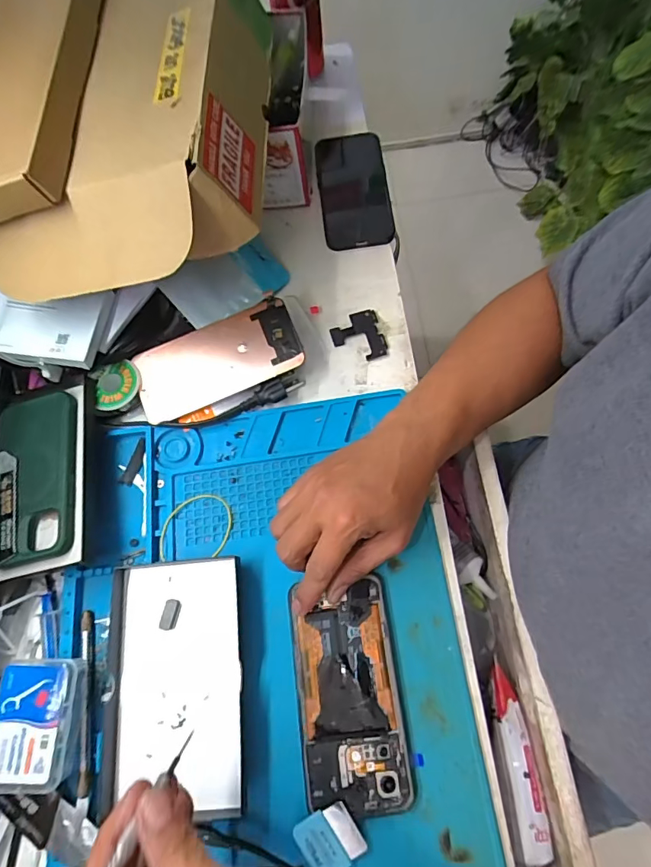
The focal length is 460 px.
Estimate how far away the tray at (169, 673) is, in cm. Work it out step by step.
Opposite edges: (198, 560), (198, 820)
Real size parallel to the image plane ≈ 20.1 cm
Size in the image = 820 − 560 = 260 px
Distance from the camera = focal length × real size ÷ size in the image = 460 × 20.1 ÷ 260 = 35.6 cm
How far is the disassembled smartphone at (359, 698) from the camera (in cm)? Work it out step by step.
Opposite edges: (353, 584), (389, 815)
Real size parallel to the image plane ≈ 17.8 cm
Size in the image = √((389 − 353)² + (815 − 584)²) = 234 px
Distance from the camera = focal length × real size ÷ size in the image = 460 × 17.8 ÷ 234 = 35.0 cm
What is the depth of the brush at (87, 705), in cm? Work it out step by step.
Opposite edges: (87, 610), (85, 798)
Real size parallel to the image plane ≈ 14.8 cm
Size in the image = √((87 − 85)² + (798 − 610)²) = 188 px
Distance from the camera = focal length × real size ÷ size in the image = 460 × 14.8 ÷ 188 = 36.2 cm
